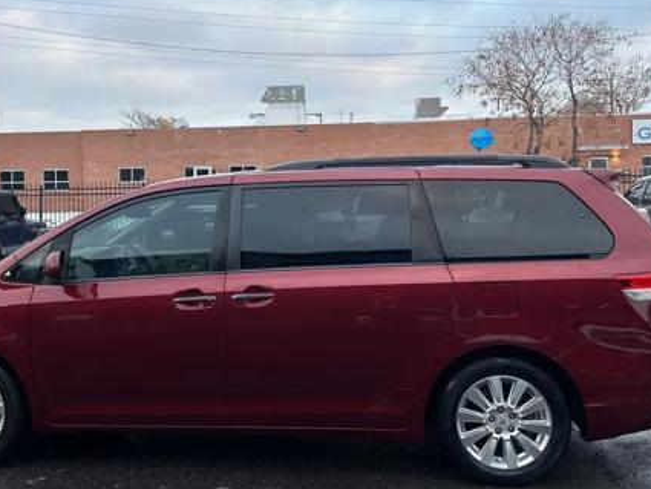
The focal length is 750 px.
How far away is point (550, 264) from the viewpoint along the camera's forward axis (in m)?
4.35

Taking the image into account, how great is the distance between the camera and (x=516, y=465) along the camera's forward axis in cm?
436

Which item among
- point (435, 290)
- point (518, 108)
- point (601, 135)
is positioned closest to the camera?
point (435, 290)

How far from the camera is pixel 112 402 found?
4414 millimetres

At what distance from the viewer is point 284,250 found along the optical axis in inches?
173

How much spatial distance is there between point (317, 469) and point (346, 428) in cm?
39

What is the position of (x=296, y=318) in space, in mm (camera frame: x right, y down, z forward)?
(-167, 413, 4252)

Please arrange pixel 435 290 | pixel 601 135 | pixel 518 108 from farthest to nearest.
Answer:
1. pixel 601 135
2. pixel 518 108
3. pixel 435 290

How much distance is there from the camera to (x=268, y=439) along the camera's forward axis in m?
5.08

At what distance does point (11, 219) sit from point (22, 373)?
10.5 meters

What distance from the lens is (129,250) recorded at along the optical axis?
4506 mm

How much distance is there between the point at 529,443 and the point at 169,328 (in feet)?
7.00

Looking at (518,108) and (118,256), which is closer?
(118,256)

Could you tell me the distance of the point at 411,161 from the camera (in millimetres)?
5246

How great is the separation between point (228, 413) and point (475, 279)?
1.61m

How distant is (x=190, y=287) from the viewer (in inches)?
170

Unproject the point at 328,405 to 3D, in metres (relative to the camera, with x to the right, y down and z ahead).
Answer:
(0.01, 0.92, 4.35)

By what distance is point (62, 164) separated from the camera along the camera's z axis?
131 ft

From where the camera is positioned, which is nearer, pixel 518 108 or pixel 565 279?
pixel 565 279

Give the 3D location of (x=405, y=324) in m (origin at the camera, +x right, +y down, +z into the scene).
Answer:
(0.44, 0.44, 4.25)

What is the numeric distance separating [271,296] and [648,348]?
212cm

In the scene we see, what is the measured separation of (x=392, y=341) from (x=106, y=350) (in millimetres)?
1661

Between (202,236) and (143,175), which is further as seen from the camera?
(143,175)
